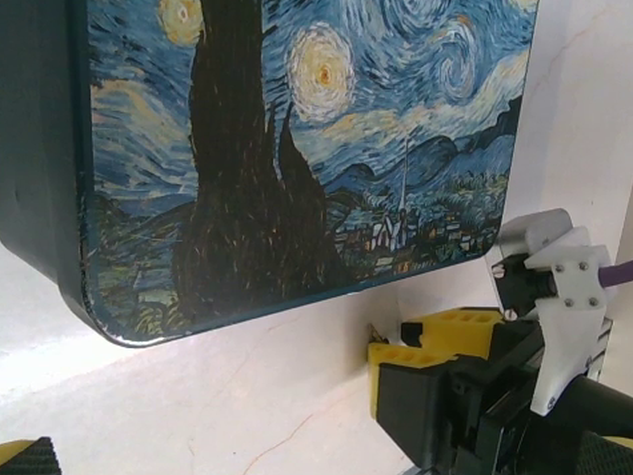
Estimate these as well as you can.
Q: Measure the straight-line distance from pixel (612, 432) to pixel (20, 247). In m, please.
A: 0.224
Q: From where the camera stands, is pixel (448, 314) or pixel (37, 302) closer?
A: pixel (37, 302)
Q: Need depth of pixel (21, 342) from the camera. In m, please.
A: 0.164
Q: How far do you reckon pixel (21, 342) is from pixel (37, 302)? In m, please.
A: 0.014
